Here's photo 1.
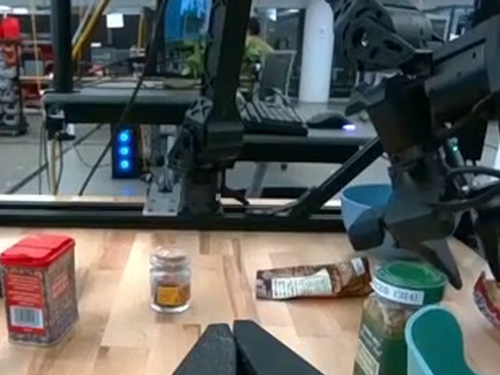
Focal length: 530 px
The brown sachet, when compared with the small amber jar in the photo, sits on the right.
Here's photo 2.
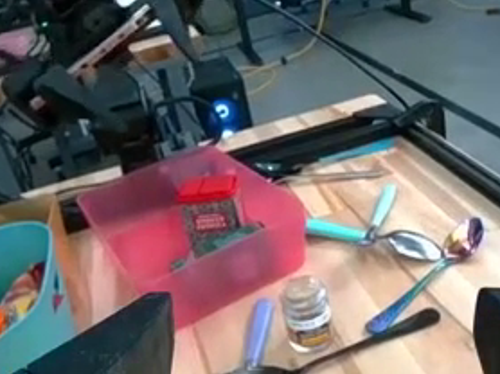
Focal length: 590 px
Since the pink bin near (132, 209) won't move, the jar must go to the left in the image to meet it.
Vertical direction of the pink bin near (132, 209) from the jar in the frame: up
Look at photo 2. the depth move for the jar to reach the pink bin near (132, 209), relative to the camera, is farther
